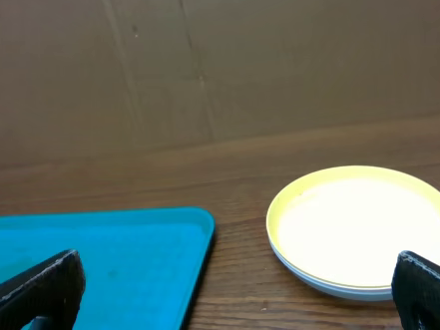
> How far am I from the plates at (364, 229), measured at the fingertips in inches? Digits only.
11.4
